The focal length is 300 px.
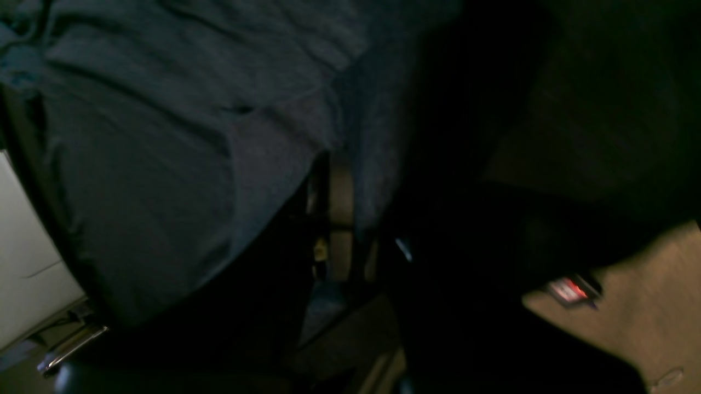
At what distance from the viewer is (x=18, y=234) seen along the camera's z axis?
0.569 m

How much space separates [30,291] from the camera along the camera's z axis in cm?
56.5

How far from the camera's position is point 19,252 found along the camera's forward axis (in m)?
0.565

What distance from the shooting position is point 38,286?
572 mm

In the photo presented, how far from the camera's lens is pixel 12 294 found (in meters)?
0.547
